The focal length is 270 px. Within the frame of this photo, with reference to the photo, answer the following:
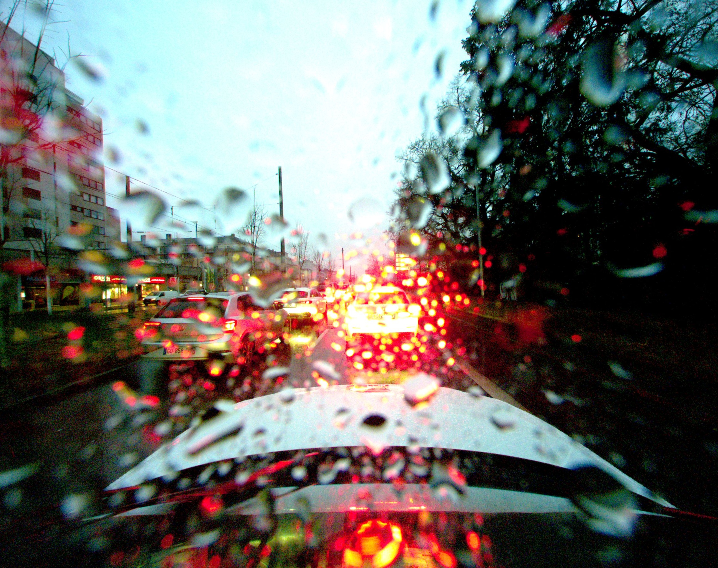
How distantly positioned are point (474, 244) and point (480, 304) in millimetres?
4842

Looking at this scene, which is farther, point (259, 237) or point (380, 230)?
point (380, 230)

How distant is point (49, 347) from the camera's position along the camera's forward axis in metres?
6.82

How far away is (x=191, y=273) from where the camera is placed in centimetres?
5606

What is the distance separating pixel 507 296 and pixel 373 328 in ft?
23.6

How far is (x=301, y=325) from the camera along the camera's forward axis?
10.6 meters

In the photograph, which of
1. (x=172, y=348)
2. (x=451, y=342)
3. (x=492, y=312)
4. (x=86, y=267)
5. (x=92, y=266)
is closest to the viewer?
(x=172, y=348)

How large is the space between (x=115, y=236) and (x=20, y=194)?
7728 centimetres

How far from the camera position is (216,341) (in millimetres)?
4482

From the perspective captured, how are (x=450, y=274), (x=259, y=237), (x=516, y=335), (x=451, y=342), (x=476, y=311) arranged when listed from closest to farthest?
(x=451, y=342) → (x=516, y=335) → (x=476, y=311) → (x=259, y=237) → (x=450, y=274)

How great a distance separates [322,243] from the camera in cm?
3446

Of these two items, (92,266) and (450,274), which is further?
(92,266)

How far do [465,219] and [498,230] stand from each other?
4.12 meters

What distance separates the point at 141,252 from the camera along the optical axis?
3124cm

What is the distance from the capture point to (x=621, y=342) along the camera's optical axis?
486 cm

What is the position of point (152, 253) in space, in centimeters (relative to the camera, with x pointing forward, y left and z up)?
(3138, 2468, 334)

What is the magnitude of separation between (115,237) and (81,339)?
7339 cm

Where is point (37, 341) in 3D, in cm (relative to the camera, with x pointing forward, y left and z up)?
(796, 967, -172)

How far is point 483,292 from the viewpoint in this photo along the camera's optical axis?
14358 millimetres

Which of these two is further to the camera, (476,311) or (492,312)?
(476,311)

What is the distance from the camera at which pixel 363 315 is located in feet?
20.5

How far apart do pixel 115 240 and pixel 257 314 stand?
259 feet

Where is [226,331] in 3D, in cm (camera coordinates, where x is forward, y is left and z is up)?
(461, 236, -82)
